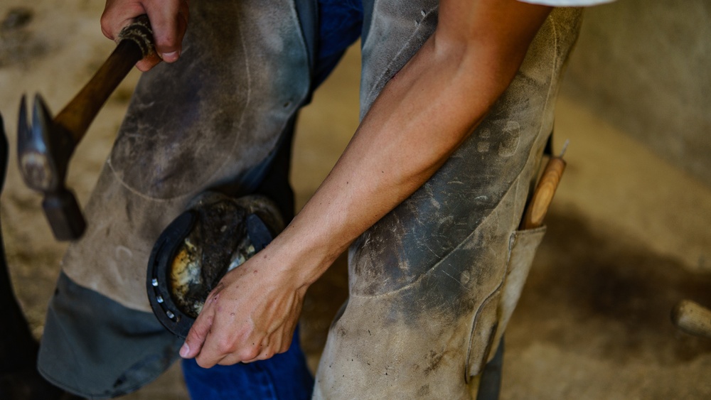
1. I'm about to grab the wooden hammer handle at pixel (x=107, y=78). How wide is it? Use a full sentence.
Side to side, the width of the wooden hammer handle at pixel (x=107, y=78) is about 2.4 cm.
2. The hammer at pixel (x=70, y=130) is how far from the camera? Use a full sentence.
In this image, the depth of the hammer at pixel (x=70, y=130) is roughly 89.1 cm.
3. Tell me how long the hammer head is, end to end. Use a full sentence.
The longest visible dimension of the hammer head is 12.3 cm.
